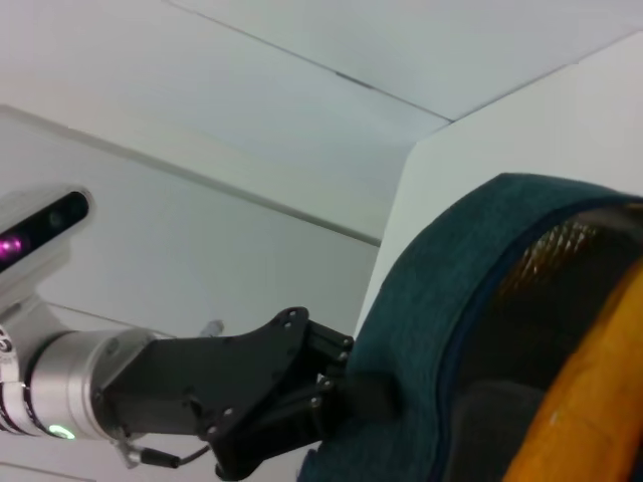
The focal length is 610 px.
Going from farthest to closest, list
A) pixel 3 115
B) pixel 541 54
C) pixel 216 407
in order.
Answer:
1. pixel 3 115
2. pixel 541 54
3. pixel 216 407

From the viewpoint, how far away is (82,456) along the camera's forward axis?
121.1cm

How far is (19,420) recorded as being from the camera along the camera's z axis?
0.320m

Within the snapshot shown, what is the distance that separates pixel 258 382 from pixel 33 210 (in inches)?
6.48

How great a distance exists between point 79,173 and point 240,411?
3.444 ft

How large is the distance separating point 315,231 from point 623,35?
32.12 inches

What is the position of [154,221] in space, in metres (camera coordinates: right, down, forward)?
(-0.342, -0.042, 1.201)

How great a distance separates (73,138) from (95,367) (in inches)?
38.28

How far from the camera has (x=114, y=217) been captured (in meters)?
1.192

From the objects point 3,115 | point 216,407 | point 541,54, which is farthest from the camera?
point 3,115

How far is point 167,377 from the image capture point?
283 millimetres

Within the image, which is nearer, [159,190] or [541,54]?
[541,54]

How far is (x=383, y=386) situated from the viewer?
224 millimetres

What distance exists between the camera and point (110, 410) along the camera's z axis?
29.5 centimetres

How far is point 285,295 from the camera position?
4.156 ft

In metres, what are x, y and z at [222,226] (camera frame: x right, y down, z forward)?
(-0.211, -0.033, 1.215)

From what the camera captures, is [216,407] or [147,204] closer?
[216,407]

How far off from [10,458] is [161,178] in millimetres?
618

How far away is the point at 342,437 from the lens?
0.248 meters

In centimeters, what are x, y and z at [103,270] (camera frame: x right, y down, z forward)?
(-44.0, 5.5, 120.2)

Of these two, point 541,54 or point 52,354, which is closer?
point 52,354

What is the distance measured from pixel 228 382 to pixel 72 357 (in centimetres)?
9.7

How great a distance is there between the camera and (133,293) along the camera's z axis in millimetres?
1214
